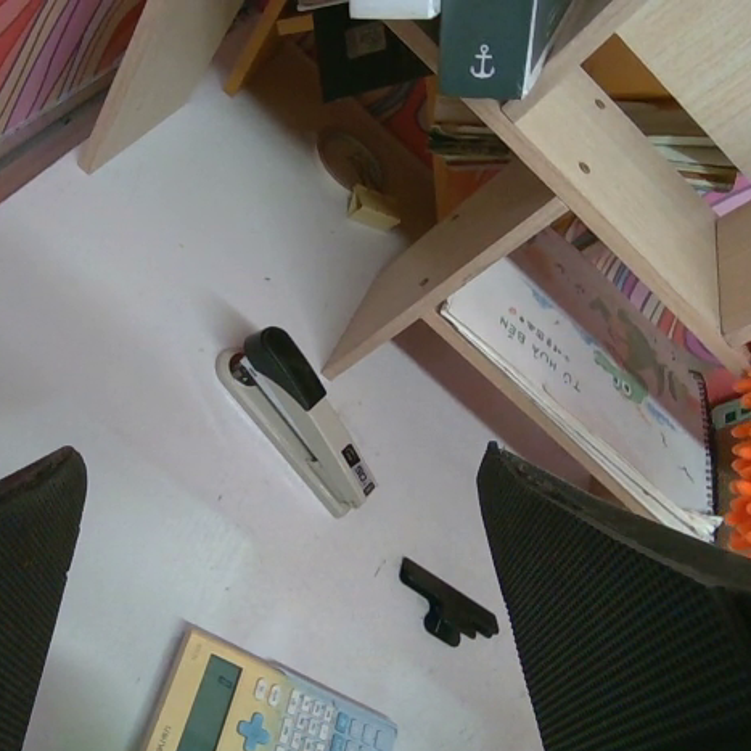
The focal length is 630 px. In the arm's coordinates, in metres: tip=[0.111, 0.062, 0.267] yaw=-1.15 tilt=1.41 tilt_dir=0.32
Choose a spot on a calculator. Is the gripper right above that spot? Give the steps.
Calculator: pixel (235, 711)
Going straight down, the gripper lands at: (34, 614)
Offset right in the image ≈ 0.118 m
Offset up in the image ≈ -0.046 m
Image right, in the arm's axes = (cos(yaw), sin(yaw)) = (cos(-1.15), sin(-1.15)) = (0.408, -0.913)
Image up, in the arm's axes = (-sin(yaw), cos(yaw)) = (0.913, 0.408)
Move = offset right * image right + offset up * image up = 0.118 * (0.408, -0.913) + (-0.046) * (0.913, 0.408) = (0.006, -0.127) m
New position = tip + move = (0.111, 0.062) + (0.006, -0.127) = (0.117, -0.065) m
Distance to move = sqrt(0.006^2 + (-0.127)^2) = 0.127 m
Lined up (within 0.02 m)? 0.127 >= 0.02, so no
